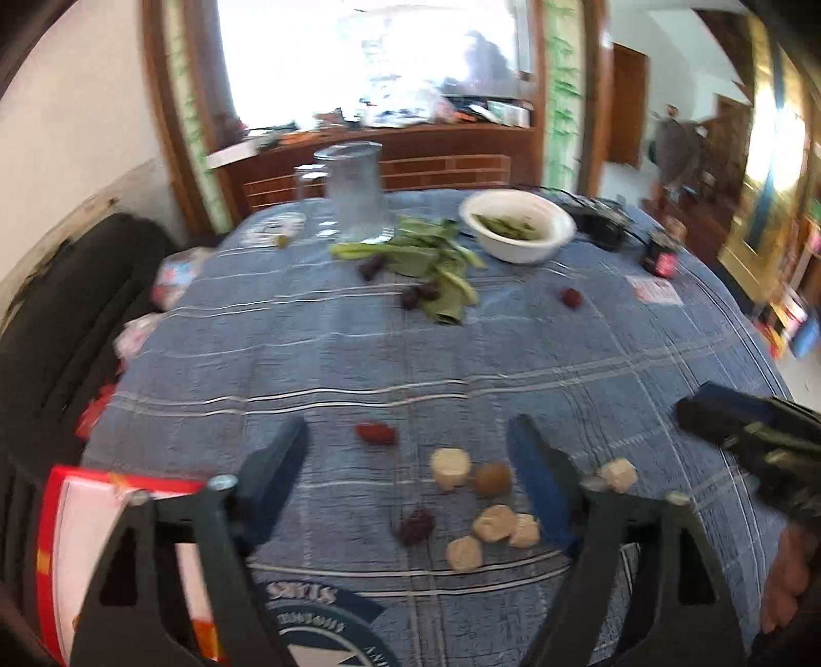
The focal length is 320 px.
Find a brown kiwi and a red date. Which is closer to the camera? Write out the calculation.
Brown kiwi: at (492, 478), depth ≈ 19.0 cm
Red date: at (377, 433), depth ≈ 22.9 cm
Comparison: 19.0 < 22.9
Closer: brown kiwi
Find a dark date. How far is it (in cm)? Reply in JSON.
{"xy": [416, 524], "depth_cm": 17.5}
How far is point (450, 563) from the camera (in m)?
0.16
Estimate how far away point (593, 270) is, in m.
0.37
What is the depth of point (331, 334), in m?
0.32
